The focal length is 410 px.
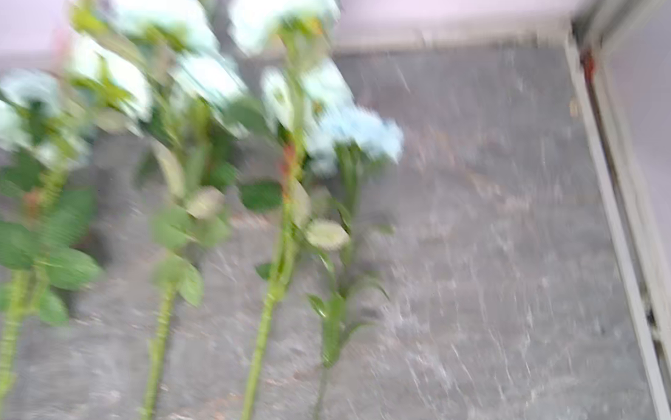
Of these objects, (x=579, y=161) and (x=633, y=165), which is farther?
(x=633, y=165)

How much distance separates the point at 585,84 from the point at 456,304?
0.774 feet

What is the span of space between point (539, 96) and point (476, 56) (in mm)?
65

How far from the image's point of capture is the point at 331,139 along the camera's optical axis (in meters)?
0.317

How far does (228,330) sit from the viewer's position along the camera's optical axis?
30.8 cm

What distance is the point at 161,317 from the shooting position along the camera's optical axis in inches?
11.90

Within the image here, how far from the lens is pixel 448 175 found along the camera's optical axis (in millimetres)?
366

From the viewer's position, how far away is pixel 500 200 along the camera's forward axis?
1.181ft

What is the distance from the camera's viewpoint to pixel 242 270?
12.87 inches

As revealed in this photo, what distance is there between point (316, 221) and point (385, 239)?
66mm

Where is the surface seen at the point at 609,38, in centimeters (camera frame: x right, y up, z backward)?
(25.0, 14.5, -43.1)

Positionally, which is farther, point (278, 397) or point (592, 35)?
point (592, 35)

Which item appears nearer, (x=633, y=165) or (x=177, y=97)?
(x=177, y=97)

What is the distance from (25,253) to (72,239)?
3.3 cm

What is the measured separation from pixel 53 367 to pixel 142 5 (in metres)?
0.269

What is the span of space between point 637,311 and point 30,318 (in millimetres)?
479

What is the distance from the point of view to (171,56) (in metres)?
0.324

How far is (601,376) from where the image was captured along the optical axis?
0.312m

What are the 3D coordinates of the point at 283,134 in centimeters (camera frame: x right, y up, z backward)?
(-4.5, 5.7, -33.9)

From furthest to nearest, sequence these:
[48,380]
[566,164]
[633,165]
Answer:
[633,165] → [566,164] → [48,380]

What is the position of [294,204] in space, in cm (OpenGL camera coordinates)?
(-3.2, 0.3, -30.0)

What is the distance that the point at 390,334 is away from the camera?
1.031 feet

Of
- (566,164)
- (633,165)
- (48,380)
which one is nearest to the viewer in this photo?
(48,380)
